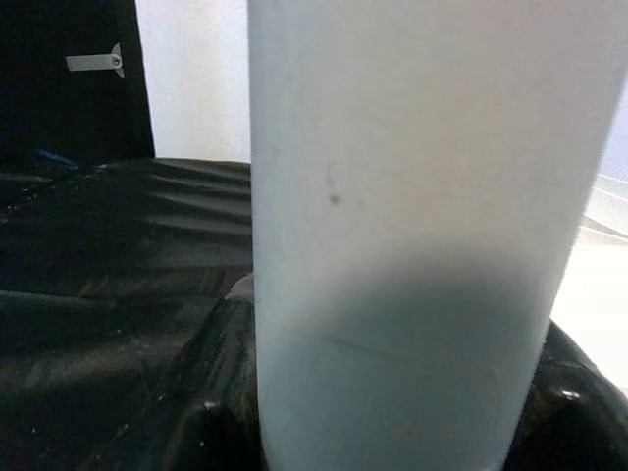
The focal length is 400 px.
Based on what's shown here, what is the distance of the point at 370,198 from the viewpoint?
0.171 ft

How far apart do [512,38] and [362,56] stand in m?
0.02

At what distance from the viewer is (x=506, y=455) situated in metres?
0.06

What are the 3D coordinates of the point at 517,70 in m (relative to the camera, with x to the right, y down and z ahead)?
(0.023, -0.019, 0.046)

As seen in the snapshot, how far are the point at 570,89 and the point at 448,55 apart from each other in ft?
0.05

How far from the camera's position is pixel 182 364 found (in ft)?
0.20

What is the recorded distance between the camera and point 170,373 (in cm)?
6.1

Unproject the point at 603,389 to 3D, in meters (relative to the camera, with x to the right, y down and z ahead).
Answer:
(0.042, 0.023, 0.058)

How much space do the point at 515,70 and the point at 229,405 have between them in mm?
56

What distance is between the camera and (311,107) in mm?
51

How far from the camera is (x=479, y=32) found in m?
0.04

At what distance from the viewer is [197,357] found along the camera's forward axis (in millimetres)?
61

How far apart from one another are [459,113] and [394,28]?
0.01 metres

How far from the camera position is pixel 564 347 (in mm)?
65

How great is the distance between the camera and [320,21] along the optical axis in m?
0.05

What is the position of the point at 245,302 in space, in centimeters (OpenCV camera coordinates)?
(-1.3, 1.2, 7.1)
